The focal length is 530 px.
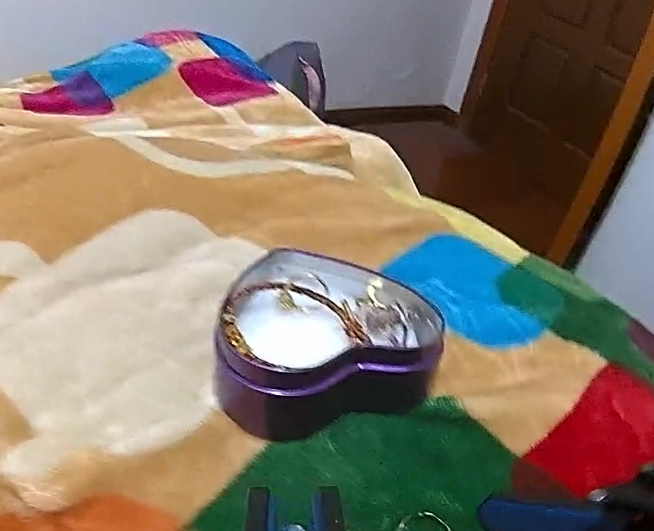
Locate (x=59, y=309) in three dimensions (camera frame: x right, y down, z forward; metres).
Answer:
(-0.138, 0.018, 0.249)

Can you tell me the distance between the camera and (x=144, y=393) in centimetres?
21.5

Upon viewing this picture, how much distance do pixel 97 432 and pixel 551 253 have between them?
127.7 centimetres

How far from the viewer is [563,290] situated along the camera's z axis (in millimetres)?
351

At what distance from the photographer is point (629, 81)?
987 millimetres

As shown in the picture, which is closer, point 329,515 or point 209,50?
point 329,515

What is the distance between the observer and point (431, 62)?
2.080 metres

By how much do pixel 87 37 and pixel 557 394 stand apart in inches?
56.00

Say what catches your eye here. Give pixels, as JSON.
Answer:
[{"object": "heart-shaped purple tin", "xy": [326, 355]}]

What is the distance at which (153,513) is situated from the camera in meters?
0.168

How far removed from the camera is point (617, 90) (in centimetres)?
158.5

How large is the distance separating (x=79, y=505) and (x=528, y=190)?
1995mm

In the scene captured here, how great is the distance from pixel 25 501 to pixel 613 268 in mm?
1322

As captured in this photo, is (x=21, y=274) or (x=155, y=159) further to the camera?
(x=155, y=159)

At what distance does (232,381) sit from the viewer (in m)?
0.201

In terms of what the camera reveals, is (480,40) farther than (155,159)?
Yes

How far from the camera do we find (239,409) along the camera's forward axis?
204 mm

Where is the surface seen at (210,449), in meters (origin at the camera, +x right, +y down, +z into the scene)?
(-0.046, 0.072, 0.196)
